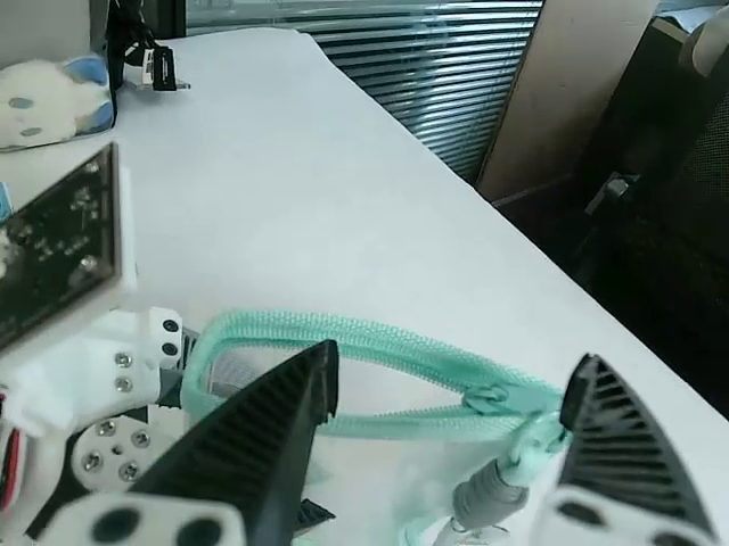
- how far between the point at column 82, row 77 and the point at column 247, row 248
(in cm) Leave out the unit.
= 20.4
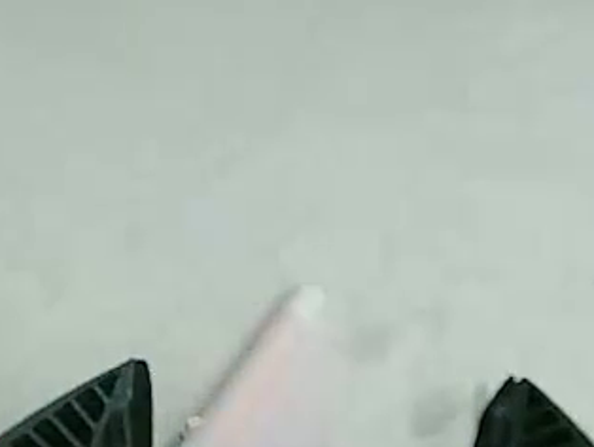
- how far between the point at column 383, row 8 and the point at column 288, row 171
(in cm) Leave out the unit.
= 10.3
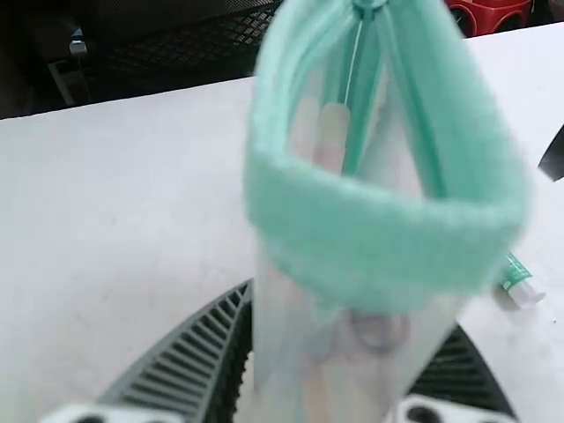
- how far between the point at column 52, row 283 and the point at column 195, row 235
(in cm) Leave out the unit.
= 10.6
